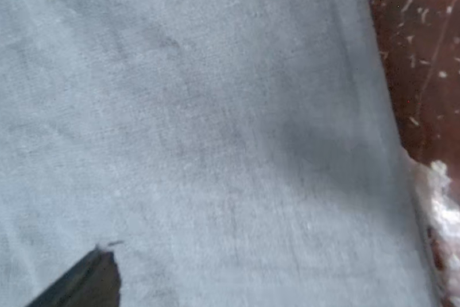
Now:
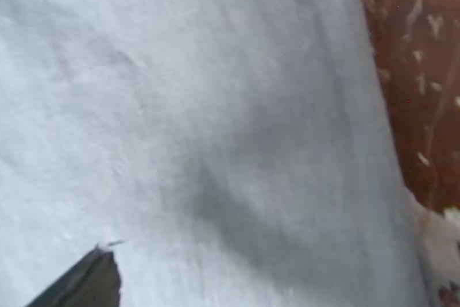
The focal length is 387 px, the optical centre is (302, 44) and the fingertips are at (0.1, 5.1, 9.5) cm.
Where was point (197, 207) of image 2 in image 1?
[230, 164]
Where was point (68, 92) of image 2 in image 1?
[123, 72]
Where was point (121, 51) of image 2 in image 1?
[170, 37]
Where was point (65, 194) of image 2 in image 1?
[117, 157]
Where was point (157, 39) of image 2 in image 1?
[202, 27]
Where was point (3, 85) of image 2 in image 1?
[64, 68]
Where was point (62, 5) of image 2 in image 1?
[121, 0]
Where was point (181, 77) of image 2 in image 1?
[220, 57]
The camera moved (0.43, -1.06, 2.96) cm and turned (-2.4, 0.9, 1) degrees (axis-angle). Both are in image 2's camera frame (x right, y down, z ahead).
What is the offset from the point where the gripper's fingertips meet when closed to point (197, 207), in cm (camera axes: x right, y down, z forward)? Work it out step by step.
Same point in image 1: (230, 164)
Lens distortion: small
Corrected for the turn = (230, 164) rotated by (2.4, -0.9, -1) degrees = (227, 148)
Disparity in y = 148 - 207 = -59 px
Pixels from centre = 148 - 44 = 104 px
Depth = (focal length * move down - pixels from centre * move ahead) / disparity = (387 * (-1.06) - 104 * 2.96) / (-59) = (-410.22 - 307.84) / (-59) = -718.06 / (-59) = 12.2 cm
Right of the camera ~ -3.3 cm
Down from the camera ~ 4.8 cm
From the fingertips = (right, down, depth) - fingertips = (-3.3, 4.8, 12.2) - (0.1, 5.1, 9.5) = (-3.4, -0.3, 2.7) cm
Is that point where the fingertips would close? no
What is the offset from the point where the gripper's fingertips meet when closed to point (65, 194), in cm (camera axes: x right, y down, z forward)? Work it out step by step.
Same point in image 1: (117, 157)
Lens distortion: small
Corrected for the turn = (117, 157) rotated by (2.4, -0.9, -1) degrees = (114, 144)
Disparity in y = 144 - 194 = -50 px
Pixels from centre = 144 - 44 = 100 px
Depth = (focal length * move down - pixels from centre * move ahead) / disparity = (387 * (-1.06) - 100 * 2.96) / (-50) = (-410.22 - 296) / (-50) = -706.22 / (-50) = 14.1 cm
Right of the camera ~ -8.6 cm
Down from the camera ~ 5.1 cm
From the fingertips = (right, down, depth) - fingertips = (-8.6, 5.1, 14.1) - (0.1, 5.1, 9.5) = (-8.7, 0.0, 4.6) cm
Is that point where the fingertips would close? no
